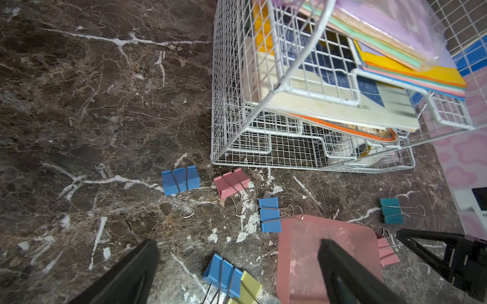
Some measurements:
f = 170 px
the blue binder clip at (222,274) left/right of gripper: left
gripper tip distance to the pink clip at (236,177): 18.0 cm
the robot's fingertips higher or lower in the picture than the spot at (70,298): higher
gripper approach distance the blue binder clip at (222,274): 7.4 cm
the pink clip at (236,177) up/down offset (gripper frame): down 7.2 cm
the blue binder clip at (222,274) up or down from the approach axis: down
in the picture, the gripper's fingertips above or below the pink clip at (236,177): below
